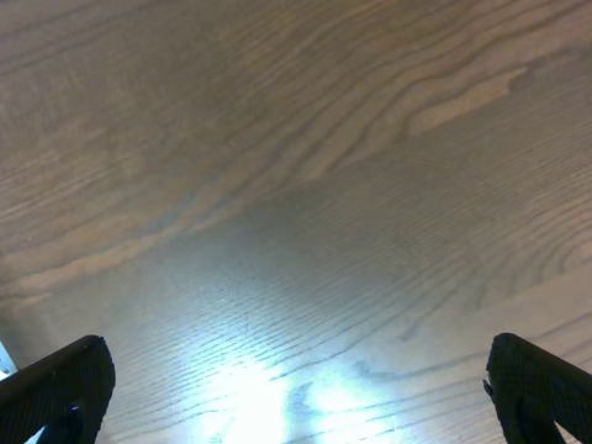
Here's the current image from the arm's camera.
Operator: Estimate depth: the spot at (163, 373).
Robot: 389 millimetres
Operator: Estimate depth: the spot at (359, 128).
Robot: 364 millimetres
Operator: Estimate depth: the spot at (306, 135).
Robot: 364 millimetres
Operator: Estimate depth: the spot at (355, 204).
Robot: 373 millimetres
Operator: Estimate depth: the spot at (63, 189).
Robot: 365 millimetres
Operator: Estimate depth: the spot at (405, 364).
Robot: 394 millimetres
